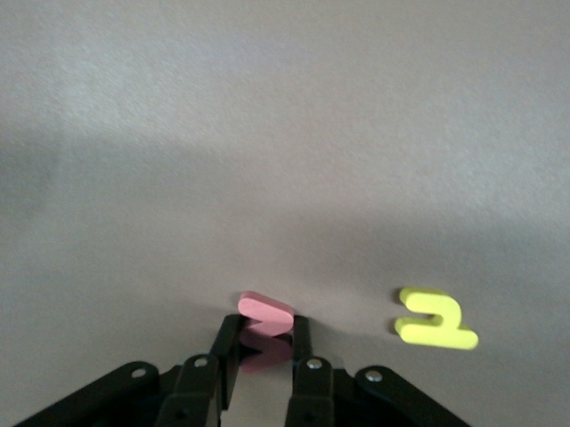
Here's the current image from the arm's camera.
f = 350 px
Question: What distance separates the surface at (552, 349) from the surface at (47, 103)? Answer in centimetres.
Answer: 24.7 cm

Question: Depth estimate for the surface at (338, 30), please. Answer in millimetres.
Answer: 139 mm

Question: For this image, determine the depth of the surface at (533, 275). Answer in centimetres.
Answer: 15.1 cm

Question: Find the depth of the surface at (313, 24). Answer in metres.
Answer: 0.139 m

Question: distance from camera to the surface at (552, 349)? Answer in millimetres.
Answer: 156 mm

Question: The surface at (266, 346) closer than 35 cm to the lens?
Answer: yes

